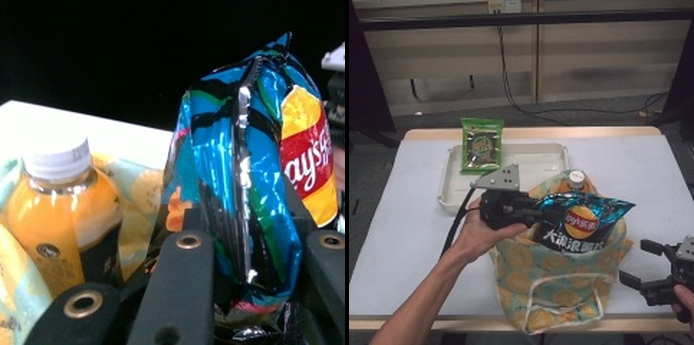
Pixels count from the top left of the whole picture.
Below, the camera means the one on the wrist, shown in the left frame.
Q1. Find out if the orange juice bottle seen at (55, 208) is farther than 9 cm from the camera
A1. Yes.

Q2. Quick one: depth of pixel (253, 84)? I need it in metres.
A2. Roughly 0.100 m.

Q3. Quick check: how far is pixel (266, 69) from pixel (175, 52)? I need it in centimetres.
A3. Roughly 108.0 cm.

